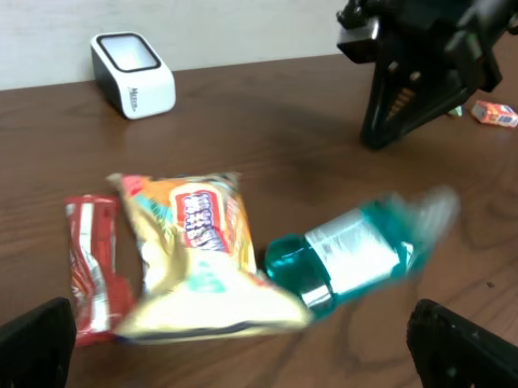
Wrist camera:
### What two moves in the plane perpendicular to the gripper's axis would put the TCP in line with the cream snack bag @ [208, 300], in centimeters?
left by 2.0 cm, down by 9.7 cm

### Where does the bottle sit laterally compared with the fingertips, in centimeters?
right by 10.6 cm

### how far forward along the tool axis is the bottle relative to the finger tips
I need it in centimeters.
about 16.3 cm

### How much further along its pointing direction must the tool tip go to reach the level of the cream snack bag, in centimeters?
about 11.1 cm

